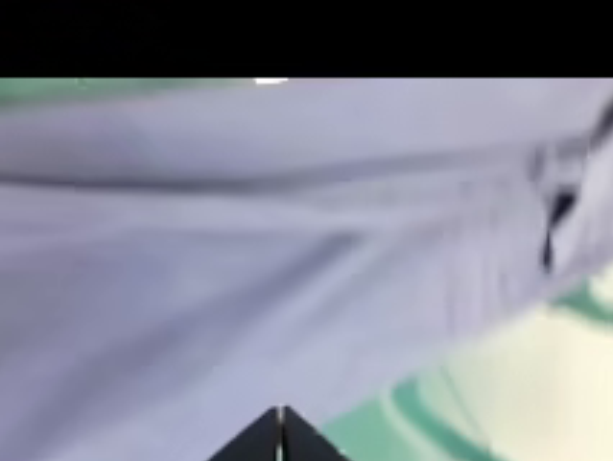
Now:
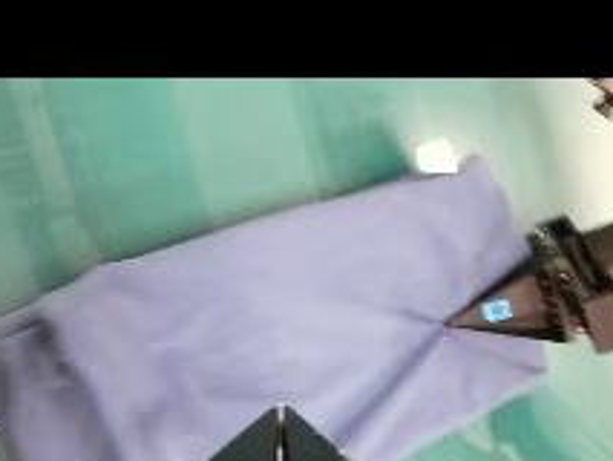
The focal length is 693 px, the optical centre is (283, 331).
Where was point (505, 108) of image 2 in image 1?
out of view
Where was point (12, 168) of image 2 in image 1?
out of view
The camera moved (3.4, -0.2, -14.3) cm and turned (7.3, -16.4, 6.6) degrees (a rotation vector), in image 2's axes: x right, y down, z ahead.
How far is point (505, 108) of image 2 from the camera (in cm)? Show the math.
Match in image 1: out of view, so can't triangulate
Depth ~ 55.9 cm
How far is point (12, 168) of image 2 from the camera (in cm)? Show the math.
Match in image 1: out of view, so can't triangulate
Depth ~ 39.5 cm
